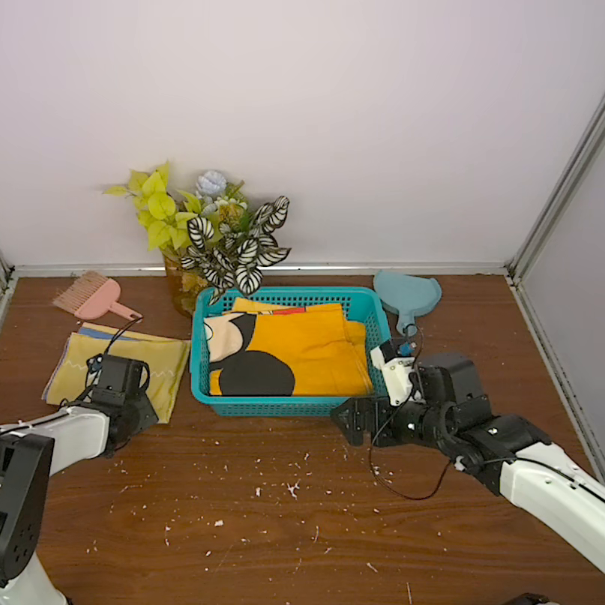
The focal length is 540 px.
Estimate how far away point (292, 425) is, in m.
0.984
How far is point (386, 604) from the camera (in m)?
0.798
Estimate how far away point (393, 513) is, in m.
0.893
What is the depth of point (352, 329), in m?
1.049
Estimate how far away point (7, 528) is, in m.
0.472
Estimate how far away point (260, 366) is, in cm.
100.0
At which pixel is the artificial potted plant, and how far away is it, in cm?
(219, 235), 93.2 cm
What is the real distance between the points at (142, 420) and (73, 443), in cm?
28.4
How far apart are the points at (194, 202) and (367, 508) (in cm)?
60.8
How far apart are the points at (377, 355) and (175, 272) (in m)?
0.459
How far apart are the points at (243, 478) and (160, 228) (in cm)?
45.2
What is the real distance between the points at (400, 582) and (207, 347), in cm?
49.6
